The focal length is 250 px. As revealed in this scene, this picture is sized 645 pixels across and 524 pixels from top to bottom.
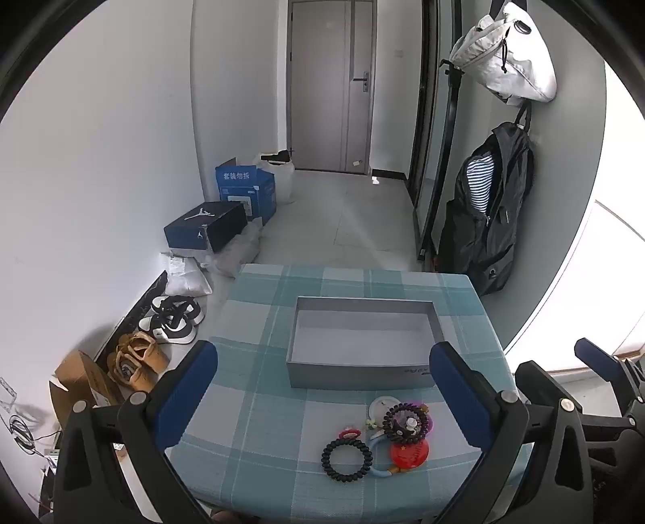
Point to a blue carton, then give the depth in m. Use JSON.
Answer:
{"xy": [246, 190], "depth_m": 1.318}

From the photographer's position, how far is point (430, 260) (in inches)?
43.66

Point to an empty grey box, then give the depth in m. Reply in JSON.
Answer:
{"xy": [363, 347], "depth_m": 0.324}

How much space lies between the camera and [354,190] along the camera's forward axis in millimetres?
2018

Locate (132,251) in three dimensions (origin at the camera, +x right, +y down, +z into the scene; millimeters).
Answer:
(-769, -95, 790)

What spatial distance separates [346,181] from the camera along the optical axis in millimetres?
2188

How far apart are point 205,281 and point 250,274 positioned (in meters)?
0.69

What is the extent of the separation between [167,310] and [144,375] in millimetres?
274

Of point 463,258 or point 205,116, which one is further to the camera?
point 205,116

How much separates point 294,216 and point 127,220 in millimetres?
1045

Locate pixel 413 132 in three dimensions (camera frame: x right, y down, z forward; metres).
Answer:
(0.881, -1.380, 2.017)

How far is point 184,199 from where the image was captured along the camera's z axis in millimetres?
1069

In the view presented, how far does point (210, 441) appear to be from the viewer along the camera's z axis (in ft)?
0.69

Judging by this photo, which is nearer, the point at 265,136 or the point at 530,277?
the point at 530,277

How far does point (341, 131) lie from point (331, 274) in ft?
7.38

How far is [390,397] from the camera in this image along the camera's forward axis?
0.874 ft

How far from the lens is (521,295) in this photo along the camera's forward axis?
17.88 inches

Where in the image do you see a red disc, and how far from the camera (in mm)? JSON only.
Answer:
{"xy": [409, 452], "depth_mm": 201}

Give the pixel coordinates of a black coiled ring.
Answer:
(346, 460)

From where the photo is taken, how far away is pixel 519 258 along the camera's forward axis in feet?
1.54
